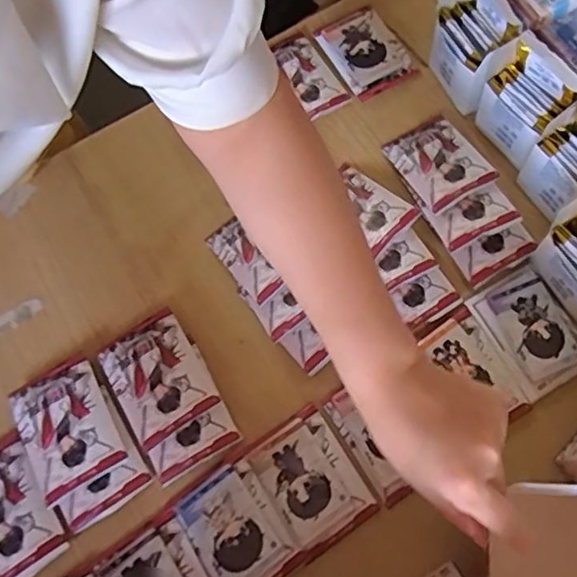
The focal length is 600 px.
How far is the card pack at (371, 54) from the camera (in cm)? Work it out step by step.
Endpoints: (341, 19), (386, 88)
True size ≈ 8.6 cm
Size in pixels = sqrt((386 - 341)^2 + (88 - 19)^2) = 82 px
Depth = focal length * true size / size in pixels = 600 * 8.6 / 82 = 62.9 cm
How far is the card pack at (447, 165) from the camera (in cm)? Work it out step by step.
Endpoints: (413, 129), (466, 196)
True size ≈ 8.2 cm
Size in pixels = sqrt((466 - 413)^2 + (196 - 129)^2) = 85 px
Depth = focal length * true size / size in pixels = 600 * 8.2 / 85 = 57.9 cm
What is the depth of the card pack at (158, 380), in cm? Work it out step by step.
Endpoints: (127, 333), (185, 422)
True size ≈ 9.1 cm
Size in pixels = sqrt((185 - 127)^2 + (422 - 333)^2) = 106 px
Depth = focal length * true size / size in pixels = 600 * 9.1 / 106 = 51.5 cm
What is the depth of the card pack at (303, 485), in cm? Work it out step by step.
Endpoints: (276, 431), (344, 535)
True size ≈ 10.0 cm
Size in pixels = sqrt((344 - 276)^2 + (535 - 431)^2) = 124 px
Depth = focal length * true size / size in pixels = 600 * 10.0 / 124 = 48.4 cm
